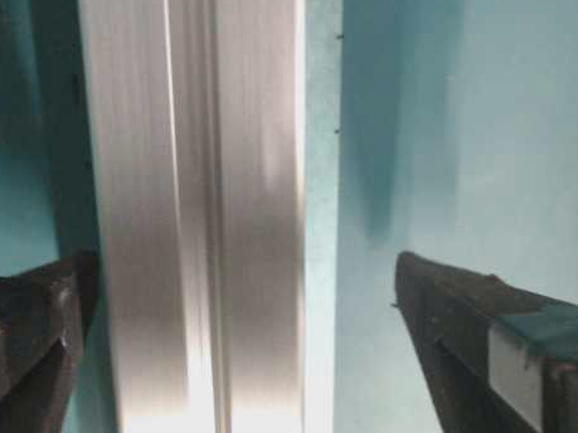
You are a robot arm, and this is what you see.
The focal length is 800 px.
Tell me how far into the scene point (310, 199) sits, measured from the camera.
~166 millimetres
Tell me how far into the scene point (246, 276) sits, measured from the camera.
~142 millimetres
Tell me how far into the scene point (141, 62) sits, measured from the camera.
~130 millimetres
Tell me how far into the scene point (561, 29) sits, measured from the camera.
~157 millimetres
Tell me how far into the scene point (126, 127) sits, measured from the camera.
~133 millimetres
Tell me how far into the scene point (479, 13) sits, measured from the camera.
~155 millimetres
